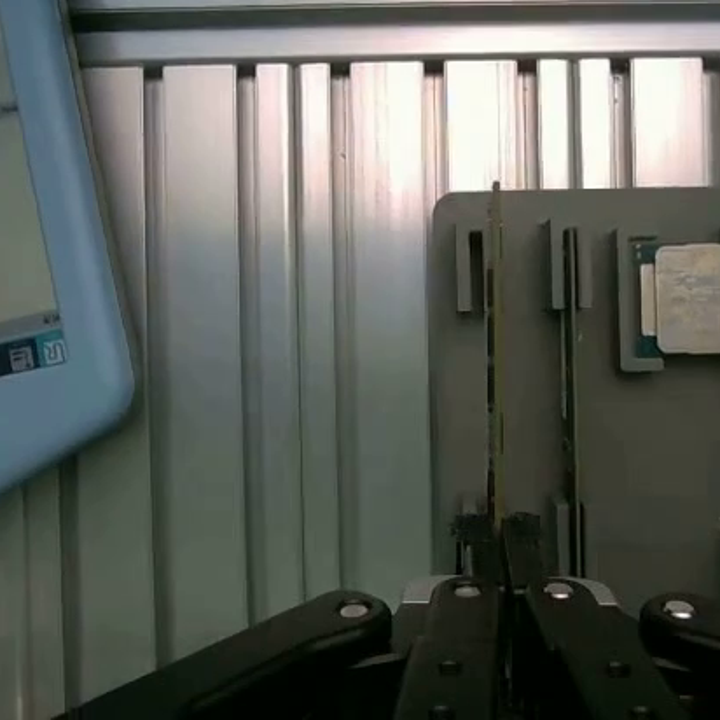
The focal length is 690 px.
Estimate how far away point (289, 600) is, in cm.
29.1
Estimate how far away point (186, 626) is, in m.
0.291
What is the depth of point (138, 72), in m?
0.291
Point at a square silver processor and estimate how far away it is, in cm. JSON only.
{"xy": [703, 290], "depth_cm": 27.2}
